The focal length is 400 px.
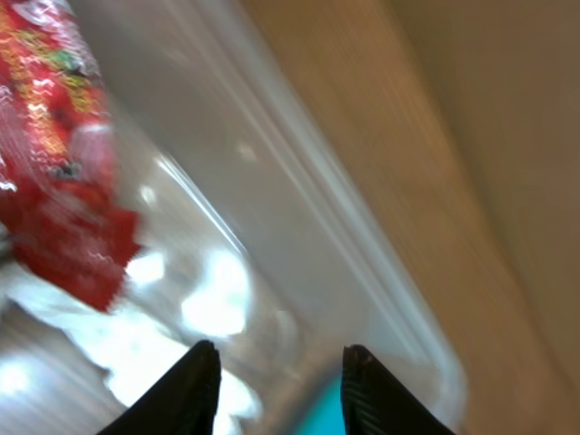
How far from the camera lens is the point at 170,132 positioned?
21.9cm

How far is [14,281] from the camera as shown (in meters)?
0.161

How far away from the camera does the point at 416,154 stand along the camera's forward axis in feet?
1.110

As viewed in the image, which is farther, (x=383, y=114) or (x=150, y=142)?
(x=383, y=114)

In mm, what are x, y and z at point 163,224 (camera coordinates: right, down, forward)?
(-69, 4, 217)

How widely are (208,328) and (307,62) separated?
183 millimetres

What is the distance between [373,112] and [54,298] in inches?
9.58

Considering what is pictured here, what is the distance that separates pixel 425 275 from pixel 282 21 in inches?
9.15

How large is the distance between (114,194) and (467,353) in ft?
1.163

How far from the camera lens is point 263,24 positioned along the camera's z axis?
9.88 inches

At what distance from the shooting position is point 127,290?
20.7cm

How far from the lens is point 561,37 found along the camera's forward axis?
249 mm

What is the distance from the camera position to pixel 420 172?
343mm

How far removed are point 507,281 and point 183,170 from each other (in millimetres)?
371

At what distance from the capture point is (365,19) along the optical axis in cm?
30.1

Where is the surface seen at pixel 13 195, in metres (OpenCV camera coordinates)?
(-0.110, -0.009, 0.157)

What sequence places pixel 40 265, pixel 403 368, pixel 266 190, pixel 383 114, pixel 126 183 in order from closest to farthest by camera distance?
pixel 40 265 < pixel 126 183 < pixel 266 190 < pixel 383 114 < pixel 403 368

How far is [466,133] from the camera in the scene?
1.116ft

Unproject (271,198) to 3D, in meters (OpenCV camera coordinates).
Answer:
(-0.012, -0.012, 0.258)

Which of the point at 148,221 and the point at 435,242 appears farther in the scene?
the point at 435,242

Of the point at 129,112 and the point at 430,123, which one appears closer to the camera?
the point at 129,112

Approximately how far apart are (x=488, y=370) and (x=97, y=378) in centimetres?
38.1

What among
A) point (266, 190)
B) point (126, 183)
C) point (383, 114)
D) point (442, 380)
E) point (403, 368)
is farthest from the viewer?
point (442, 380)
